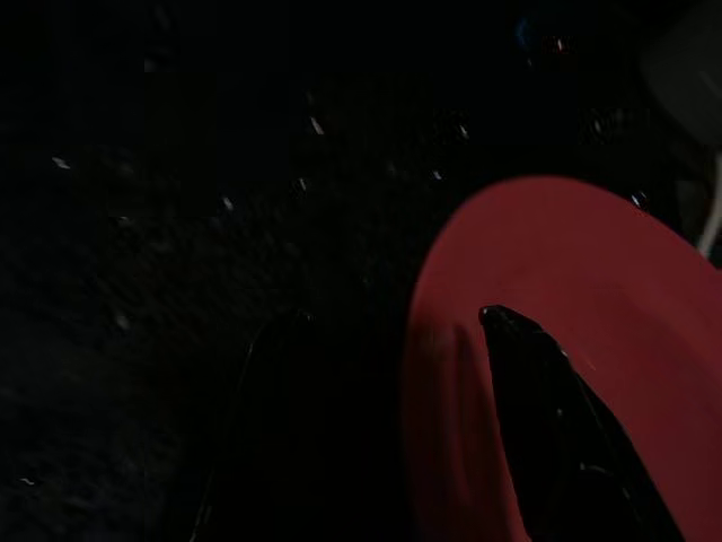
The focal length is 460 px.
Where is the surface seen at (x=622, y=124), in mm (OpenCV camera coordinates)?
(178, -96, 314)

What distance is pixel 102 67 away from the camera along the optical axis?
6.09 inches

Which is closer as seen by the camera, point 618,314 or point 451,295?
point 451,295

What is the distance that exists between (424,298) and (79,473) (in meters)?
0.090

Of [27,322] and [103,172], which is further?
[103,172]

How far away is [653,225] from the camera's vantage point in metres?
0.202

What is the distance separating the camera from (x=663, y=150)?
32.6 centimetres

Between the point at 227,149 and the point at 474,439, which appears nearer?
the point at 474,439

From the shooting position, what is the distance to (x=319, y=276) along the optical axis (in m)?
0.152

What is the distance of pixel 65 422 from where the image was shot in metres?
0.103

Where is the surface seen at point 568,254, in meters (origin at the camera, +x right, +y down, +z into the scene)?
(0.081, -0.004, 0.180)

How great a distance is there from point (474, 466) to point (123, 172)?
130 millimetres

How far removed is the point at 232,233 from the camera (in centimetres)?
14.6

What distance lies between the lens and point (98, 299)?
119 mm

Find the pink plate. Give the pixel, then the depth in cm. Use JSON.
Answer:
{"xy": [586, 281], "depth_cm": 18.3}

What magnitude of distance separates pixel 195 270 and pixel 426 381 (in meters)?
0.073

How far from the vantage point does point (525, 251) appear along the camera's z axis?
6.47 inches

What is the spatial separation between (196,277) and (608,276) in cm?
16.0
